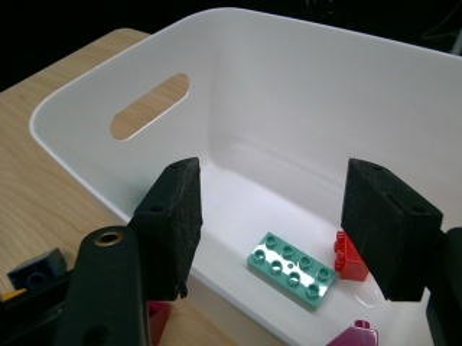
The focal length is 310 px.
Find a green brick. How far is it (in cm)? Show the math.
Position in the image: (301, 277)
Edges: (254, 249), (326, 292)
Span in the image = √((326 − 254)² + (292 − 249)²) = 84 px
True span ≈ 6.4 cm
Distance from the camera = focal length × true span ÷ span in the image = 310 × 6.4 ÷ 84 = 23.6 cm
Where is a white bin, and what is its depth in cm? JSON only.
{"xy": [312, 95], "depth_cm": 25.7}
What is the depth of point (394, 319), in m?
0.226
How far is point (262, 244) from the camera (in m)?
0.264
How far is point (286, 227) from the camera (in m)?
0.283
